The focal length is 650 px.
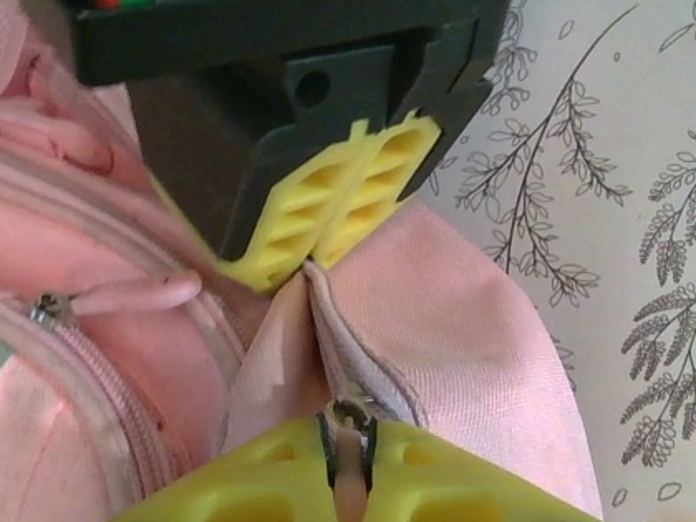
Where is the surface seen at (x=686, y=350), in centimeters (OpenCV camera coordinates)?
(9.0, 2.3, 17.3)

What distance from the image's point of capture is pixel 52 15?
0.07 m

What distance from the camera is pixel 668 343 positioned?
0.17 meters

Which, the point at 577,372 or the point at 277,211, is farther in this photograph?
the point at 577,372

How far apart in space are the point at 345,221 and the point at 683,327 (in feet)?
0.33

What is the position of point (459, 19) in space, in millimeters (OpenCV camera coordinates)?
(16, -36, 93)

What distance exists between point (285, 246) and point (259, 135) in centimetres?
4.0

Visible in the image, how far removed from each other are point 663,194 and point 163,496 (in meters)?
0.16

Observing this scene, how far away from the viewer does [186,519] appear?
0.07 metres

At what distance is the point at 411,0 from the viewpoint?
85 millimetres

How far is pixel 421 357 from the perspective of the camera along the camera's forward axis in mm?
123

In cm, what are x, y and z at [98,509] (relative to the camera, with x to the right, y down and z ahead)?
(-5.4, 5.4, 14.1)

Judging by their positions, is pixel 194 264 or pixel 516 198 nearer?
pixel 194 264

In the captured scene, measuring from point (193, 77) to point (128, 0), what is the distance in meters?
0.04

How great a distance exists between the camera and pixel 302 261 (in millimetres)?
138

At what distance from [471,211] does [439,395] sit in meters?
0.10

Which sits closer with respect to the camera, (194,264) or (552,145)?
(194,264)

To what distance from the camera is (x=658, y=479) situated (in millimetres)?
170

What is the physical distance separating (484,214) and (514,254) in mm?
16

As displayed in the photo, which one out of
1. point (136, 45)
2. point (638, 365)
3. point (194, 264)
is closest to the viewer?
point (136, 45)

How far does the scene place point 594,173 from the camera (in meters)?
0.19

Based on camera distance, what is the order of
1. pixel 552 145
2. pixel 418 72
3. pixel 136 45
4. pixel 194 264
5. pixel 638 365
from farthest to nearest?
pixel 552 145, pixel 638 365, pixel 194 264, pixel 418 72, pixel 136 45

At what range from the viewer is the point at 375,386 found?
4.52 inches
